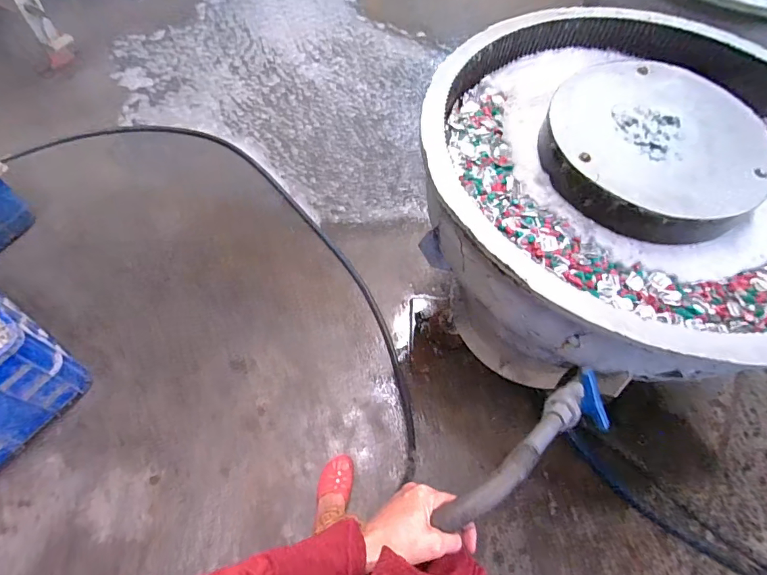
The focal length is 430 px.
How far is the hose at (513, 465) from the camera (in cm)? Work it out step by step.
Endpoints: (583, 387), (440, 530)
Physical size ≈ 22.9 cm
Size in pixels = √((583 − 440)² + (530 − 387)²) = 202 px
Depth = focal length × physical size / size in pixels = 430 × 22.9 / 202 = 48.7 cm
